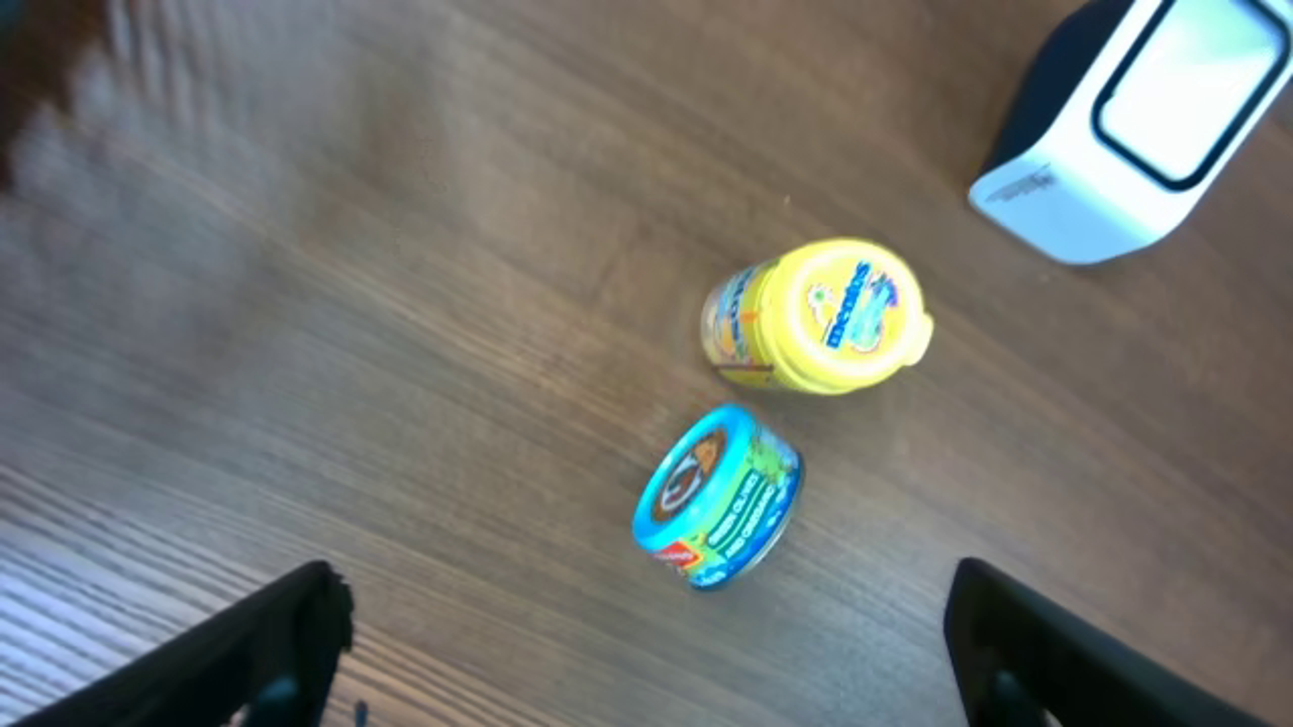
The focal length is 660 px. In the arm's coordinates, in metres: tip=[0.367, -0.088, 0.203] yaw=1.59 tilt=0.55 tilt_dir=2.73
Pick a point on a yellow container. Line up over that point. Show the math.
Yellow container: pixel (815, 322)
Where the gripper would land: (530, 456)
Gap right in the image ~ 0.092 m
Gap up in the image ~ 0.054 m
Image right, in the arm's axes = (cos(yaw), sin(yaw)) = (cos(1.59), sin(1.59)) = (-0.019, 1.000)
Image up, in the arm's axes = (-sin(yaw), cos(yaw)) = (-1.000, -0.019)
Move = gap right * image right + gap up * image up = 0.092 * (-0.019, 1.000) + 0.054 * (-1.000, -0.019) = (-0.056, 0.091) m
Goal = tip + move = (0.367, -0.088) + (-0.056, 0.091) = (0.311, 0.003) m
Length of the move = sqrt((-0.056)**2 + 0.091**2) = 0.107 m
Already lined up (within 0.02 m)? 0.107 >= 0.02, so no
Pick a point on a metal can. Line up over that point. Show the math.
Metal can: pixel (712, 515)
Where the gripper would land: (530, 456)
Gap right in the image ~ 0.064 m
Gap up in the image ~ -0.017 m
Image right, in the arm's axes = (cos(yaw), sin(yaw)) = (cos(1.59), sin(1.59)) = (-0.019, 1.000)
Image up, in the arm's axes = (-sin(yaw), cos(yaw)) = (-1.000, -0.019)
Move = gap right * image right + gap up * image up = 0.064 * (-0.019, 1.000) + (-0.017) * (-1.000, -0.019) = (0.016, 0.064) m
Goal = tip + move = (0.367, -0.088) + (0.016, 0.064) = (0.383, -0.024) m
Length of the move = sqrt(0.016**2 + 0.064**2) = 0.066 m
Already lined up (within 0.02 m)? 0.066 >= 0.02, so no
